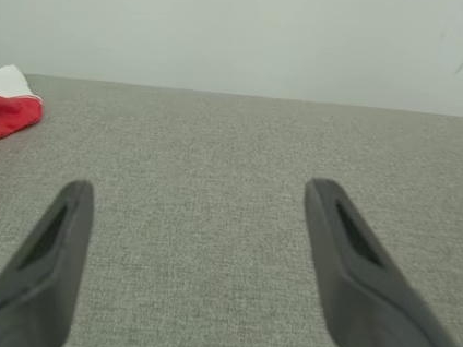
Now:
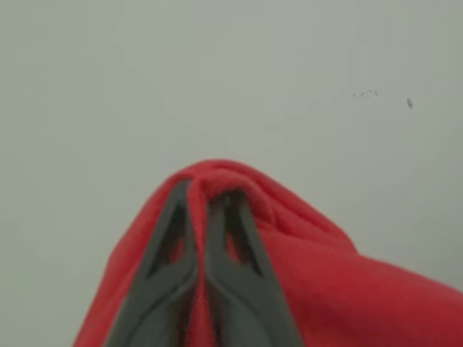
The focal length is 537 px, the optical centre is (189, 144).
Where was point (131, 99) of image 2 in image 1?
out of view
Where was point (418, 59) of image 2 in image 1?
out of view
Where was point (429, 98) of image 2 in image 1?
out of view
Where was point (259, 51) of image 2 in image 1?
out of view
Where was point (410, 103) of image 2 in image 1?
out of view
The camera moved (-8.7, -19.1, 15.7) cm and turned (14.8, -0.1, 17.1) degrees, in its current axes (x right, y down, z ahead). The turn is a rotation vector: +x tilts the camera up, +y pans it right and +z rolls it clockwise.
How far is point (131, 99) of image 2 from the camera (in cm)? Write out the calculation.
Same point in image 1: out of view, so can't triangulate
Depth by eye: about 38.9 cm
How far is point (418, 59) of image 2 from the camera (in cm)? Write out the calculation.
Same point in image 1: out of view, so can't triangulate
Depth by eye: about 39.0 cm
